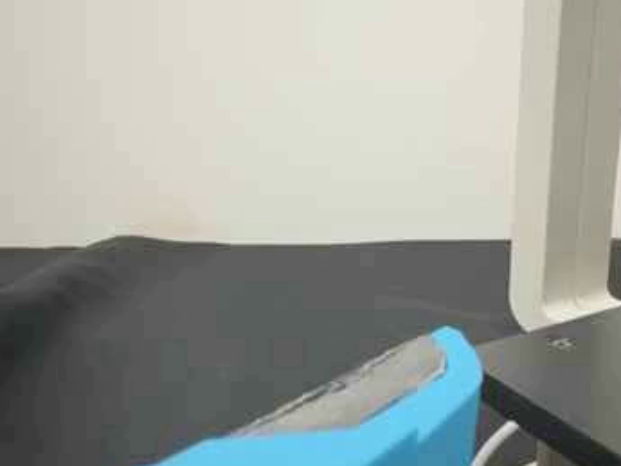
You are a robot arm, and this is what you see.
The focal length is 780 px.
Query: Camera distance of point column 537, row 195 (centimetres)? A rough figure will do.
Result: Around 28 centimetres
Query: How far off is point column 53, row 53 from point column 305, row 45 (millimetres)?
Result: Around 277 millimetres
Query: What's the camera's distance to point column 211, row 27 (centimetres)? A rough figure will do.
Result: Around 86 centimetres
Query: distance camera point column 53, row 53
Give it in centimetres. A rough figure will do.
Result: Around 88 centimetres
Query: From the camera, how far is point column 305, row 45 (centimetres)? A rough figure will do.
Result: Around 85 centimetres
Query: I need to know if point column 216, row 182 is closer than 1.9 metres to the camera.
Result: Yes
